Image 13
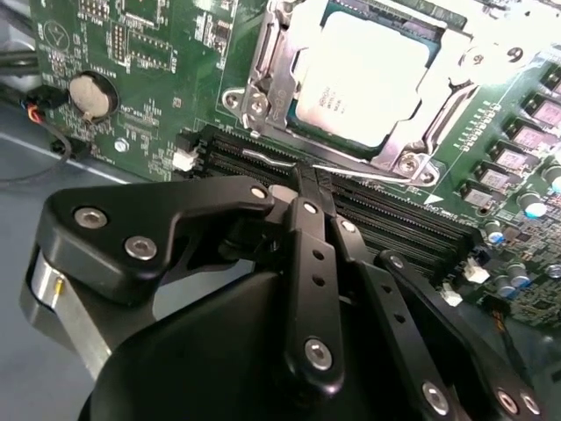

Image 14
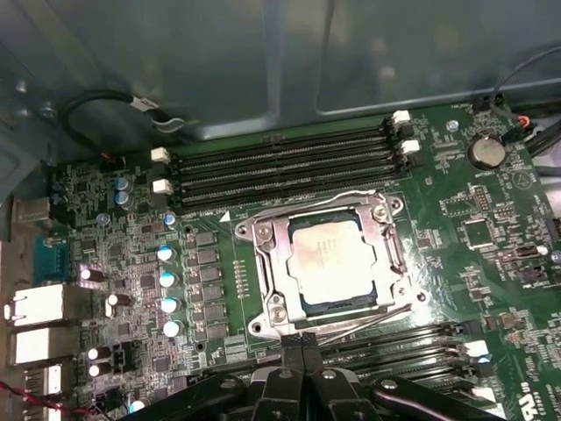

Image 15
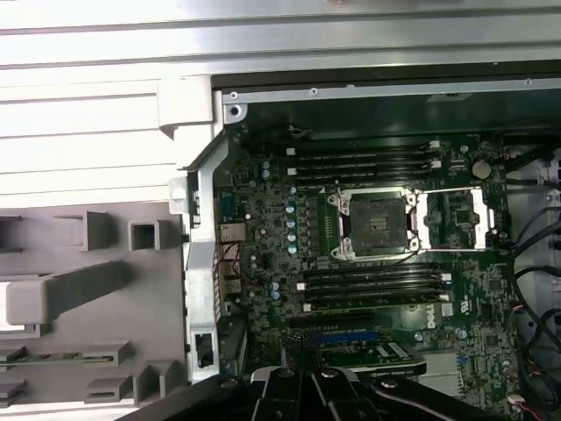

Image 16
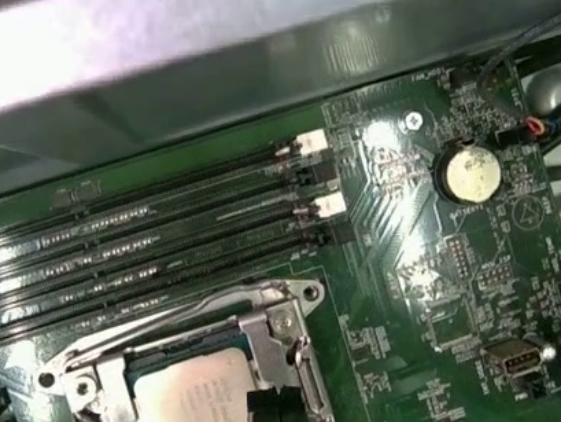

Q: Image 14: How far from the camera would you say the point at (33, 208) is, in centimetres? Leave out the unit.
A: 18.4
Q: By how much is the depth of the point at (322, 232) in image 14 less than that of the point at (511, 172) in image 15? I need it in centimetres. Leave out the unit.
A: 18.8
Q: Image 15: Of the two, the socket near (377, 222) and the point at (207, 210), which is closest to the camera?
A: point at (207, 210)
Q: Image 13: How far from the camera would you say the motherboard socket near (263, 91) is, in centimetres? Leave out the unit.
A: 14.4
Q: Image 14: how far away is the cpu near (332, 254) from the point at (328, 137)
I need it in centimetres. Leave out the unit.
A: 7.5
